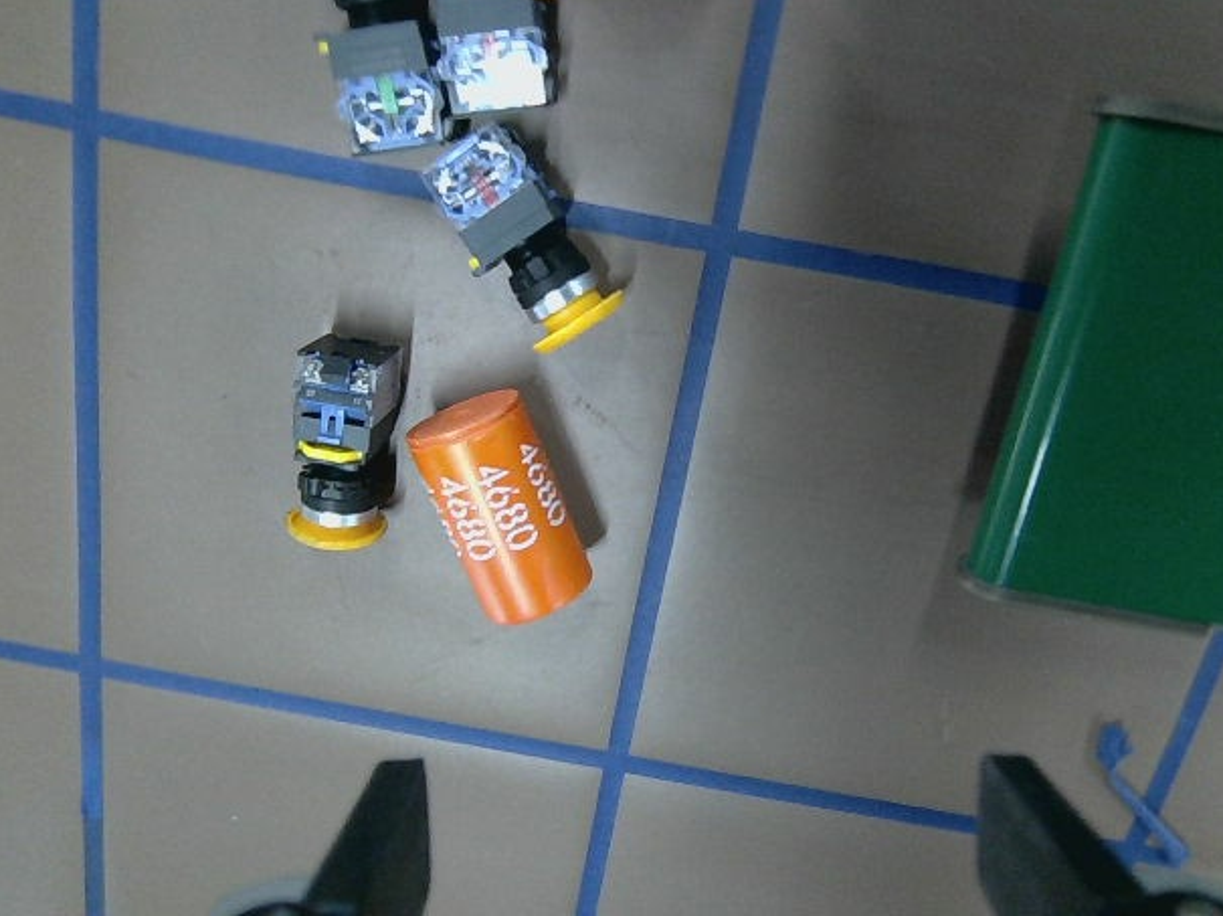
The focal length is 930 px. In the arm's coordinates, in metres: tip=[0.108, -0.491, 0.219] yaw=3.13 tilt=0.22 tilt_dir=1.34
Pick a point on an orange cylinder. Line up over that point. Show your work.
Orange cylinder: at (480, 455)
Spot straight below the gripper: (693, 401)
Offset right in the image ≈ -0.077 m
Offset up in the image ≈ -0.008 m
Image right, in the arm's axes = (cos(yaw), sin(yaw)) = (cos(3.13), sin(3.13)) = (-1.000, 0.012)
Image up, in the arm's axes = (-sin(yaw), cos(yaw)) = (-0.012, -1.000)
Move = offset right · image right + offset up · image up = -0.077 · (-1.000, 0.012) + (-0.008) · (-0.012, -1.000) = (0.077, 0.007) m
Goal = tip + move = (0.108, -0.491) + (0.077, 0.007) = (0.185, -0.484) m
Distance to move = √(0.077² + 0.007²) = 0.077 m
Lined up to begin with (within 0.02 m)? 0.077 ≥ 0.02, so no
